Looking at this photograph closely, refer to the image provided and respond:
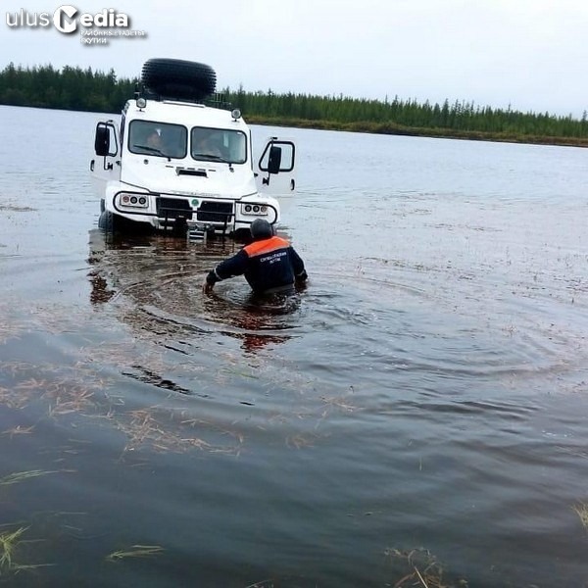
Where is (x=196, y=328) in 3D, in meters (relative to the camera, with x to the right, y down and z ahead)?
(-0.95, 0.34, 7.10)

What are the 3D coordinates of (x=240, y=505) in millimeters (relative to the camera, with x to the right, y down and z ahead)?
(-279, 1105, 3824)

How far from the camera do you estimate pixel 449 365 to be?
21.0 ft

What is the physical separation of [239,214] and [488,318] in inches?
224

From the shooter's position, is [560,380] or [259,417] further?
[560,380]

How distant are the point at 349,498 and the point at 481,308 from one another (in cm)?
522

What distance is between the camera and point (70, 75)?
71.1 m

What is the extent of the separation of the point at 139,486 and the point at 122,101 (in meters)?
64.4

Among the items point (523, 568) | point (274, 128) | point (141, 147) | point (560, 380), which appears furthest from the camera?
point (274, 128)

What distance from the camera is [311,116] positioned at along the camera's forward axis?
71.3 m

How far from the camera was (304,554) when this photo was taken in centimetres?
342

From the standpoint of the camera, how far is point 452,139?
71.8m

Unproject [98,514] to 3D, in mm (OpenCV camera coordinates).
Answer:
(-973, 1100, 3639)

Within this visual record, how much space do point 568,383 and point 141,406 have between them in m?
3.51

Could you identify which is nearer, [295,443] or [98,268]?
[295,443]

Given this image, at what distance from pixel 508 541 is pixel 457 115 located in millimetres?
73000

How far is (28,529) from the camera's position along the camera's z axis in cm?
347

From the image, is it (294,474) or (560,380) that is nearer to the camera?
(294,474)

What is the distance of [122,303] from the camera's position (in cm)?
797

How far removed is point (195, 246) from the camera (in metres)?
12.2

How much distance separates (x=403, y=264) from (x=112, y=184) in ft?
17.3

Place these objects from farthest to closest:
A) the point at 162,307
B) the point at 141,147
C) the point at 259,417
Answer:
the point at 141,147 → the point at 162,307 → the point at 259,417

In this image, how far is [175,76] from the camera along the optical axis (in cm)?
1464
